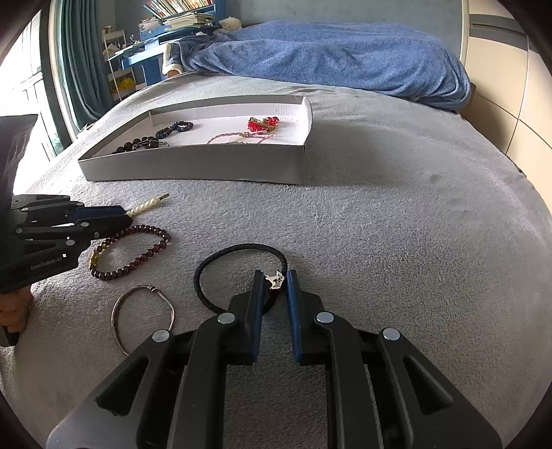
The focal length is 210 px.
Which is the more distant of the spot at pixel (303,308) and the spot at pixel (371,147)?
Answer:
The spot at pixel (371,147)
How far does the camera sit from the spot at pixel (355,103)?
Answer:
0.402 meters
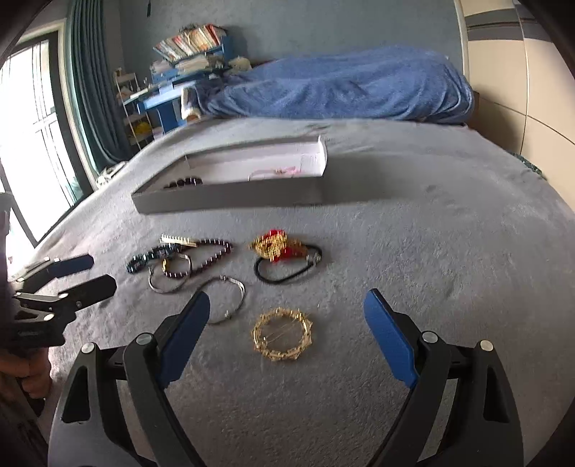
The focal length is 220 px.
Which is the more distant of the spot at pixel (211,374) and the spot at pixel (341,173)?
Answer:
The spot at pixel (341,173)
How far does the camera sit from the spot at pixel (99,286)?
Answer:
0.120 meters
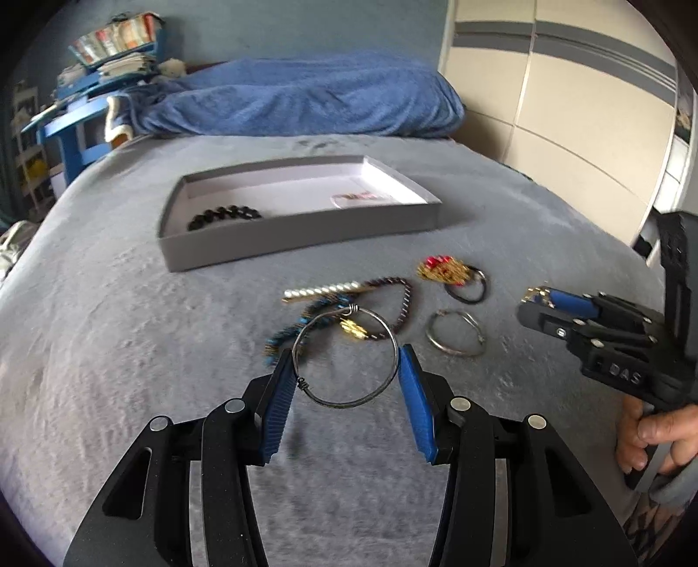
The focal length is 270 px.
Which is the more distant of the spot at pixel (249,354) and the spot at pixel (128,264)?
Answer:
The spot at pixel (128,264)
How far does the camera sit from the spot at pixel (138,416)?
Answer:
0.107 meters
